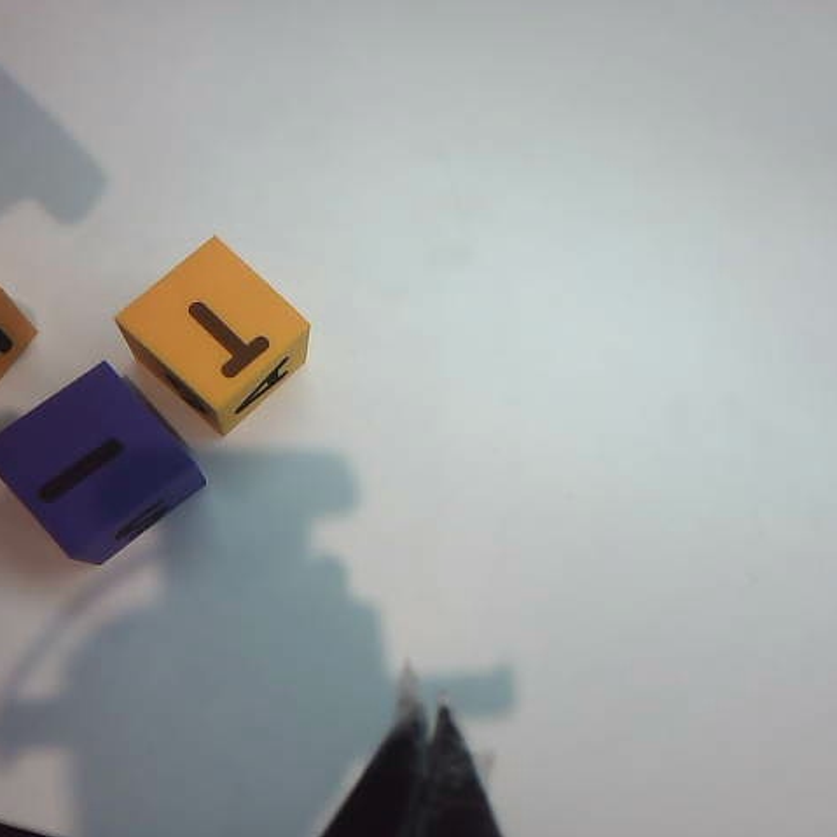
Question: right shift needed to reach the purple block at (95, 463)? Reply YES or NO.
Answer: NO

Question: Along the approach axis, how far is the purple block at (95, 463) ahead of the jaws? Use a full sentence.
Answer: The along-axis distance from the fingertips to the purple block at (95, 463) works out to 16.6 centimetres.

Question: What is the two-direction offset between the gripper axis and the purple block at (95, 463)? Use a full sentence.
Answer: The in-plane displacement from the gripper axis to the purple block at (95, 463) amounts to 13.8 centimetres left and 8.0 centimetres down.

